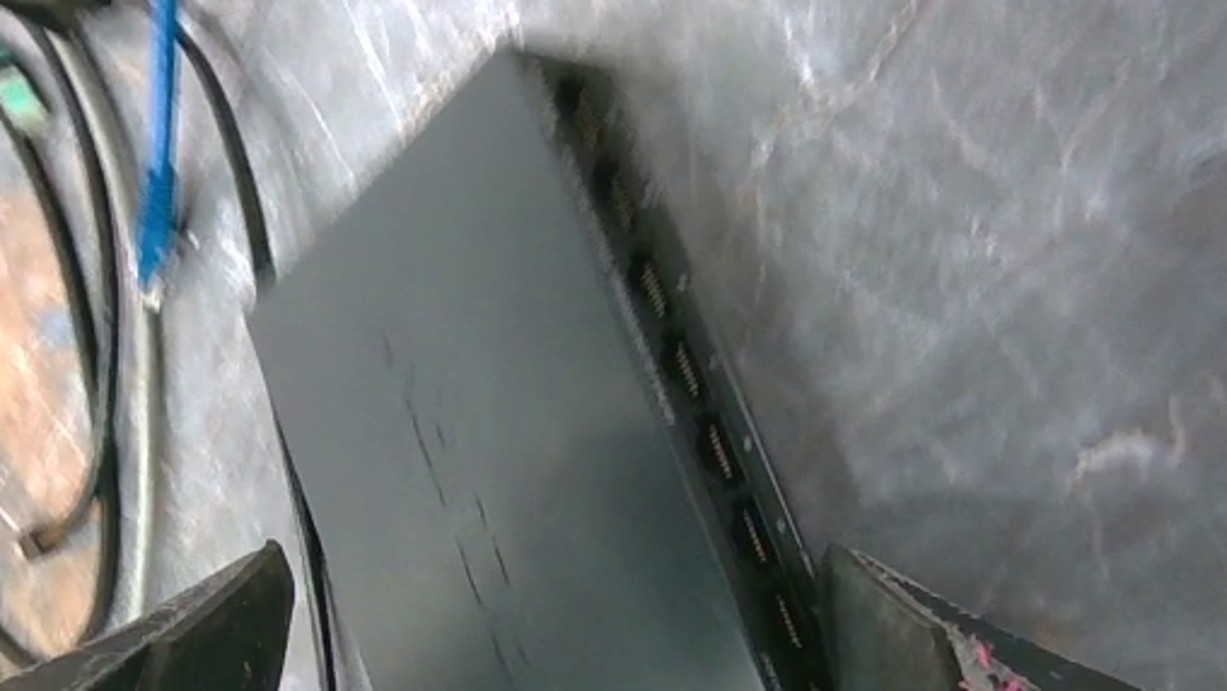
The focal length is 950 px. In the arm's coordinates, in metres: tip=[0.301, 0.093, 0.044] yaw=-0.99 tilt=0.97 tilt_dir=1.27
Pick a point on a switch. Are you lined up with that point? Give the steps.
Switch: pixel (525, 585)
Going straight down, the gripper lands at: (599, 560)
Error right in the picture ≈ -0.016 m
Error up in the picture ≈ -0.008 m
Picture right, in the arm's axes = (cos(yaw), sin(yaw)) = (cos(-0.99), sin(-0.99)) = (0.549, -0.836)
Picture up, in the arm's axes = (-sin(yaw), cos(yaw)) = (0.836, 0.549)
Move = error right × picture right + error up × picture up = -0.016 × (0.549, -0.836) + (-0.008) × (0.836, 0.549) = (-0.015, 0.009) m
Target = tip + move = (0.301, 0.093) + (-0.015, 0.009) = (0.286, 0.102) m
Length of the move = √((-0.015)² + 0.009²) = 0.017 m
Lined up (within 0.02 m)? 0.017 < 0.02, so yes
